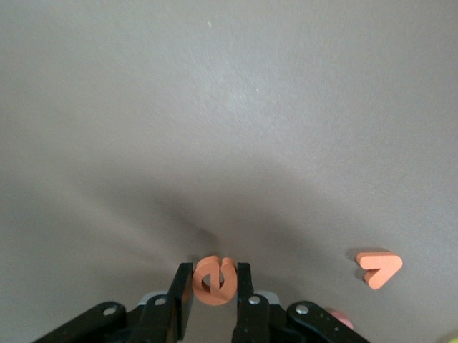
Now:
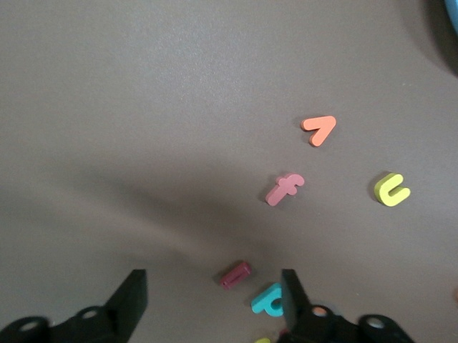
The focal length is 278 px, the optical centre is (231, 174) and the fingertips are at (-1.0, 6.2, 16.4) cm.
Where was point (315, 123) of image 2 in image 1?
[376, 263]
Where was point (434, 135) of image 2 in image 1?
out of view
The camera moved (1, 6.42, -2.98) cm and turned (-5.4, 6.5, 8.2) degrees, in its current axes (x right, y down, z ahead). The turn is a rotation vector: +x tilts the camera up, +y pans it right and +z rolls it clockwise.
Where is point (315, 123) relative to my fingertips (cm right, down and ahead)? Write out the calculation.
Match in image 1: (376, 263)
Lens distortion: small
Without the rotation = (376, 263) rotated by (5.4, -6.5, -8.2) degrees = (344, 214)
Parallax in y = 214 - 123 = 91 px
Pixels from centre = 214 - 174 = 40 px
Depth = (focal length * move down - pixels from centre * move ahead) / parallax = (278 * 6.42 - 40 * (-2.98)) / 91 = (1784.76 - (-119.2)) / 91 = 1903.96 / 91 = 20.9 cm
Right of the camera = (x - centre x) * depth / focal length = (315 - 231) * 20.9 / 278 = 6.3 cm
Down from the camera = (y - centre y) * depth / focal length = (123 - 174) * 20.9 / 278 = -3.8 cm
Offset = (right, down, depth) - fingertips = (6.3, -3.8, 20.9) - (-1.0, 6.2, 16.4) = (7.3, -10.0, 4.5) cm
Would closing now pinch that exact spot? no
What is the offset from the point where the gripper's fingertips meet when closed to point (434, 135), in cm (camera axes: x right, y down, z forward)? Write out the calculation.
Match in image 1: out of view, so can't triangulate
Estimated depth ≈ 22.8 cm
Right of the camera ≈ 16.8 cm
Down from the camera ≈ -3.3 cm
Offset = (right, down, depth) - fingertips = (16.8, -3.3, 22.8) - (-1.0, 6.2, 16.4) = (17.8, -9.5, 6.4) cm
Would closing now pinch that exact spot? no
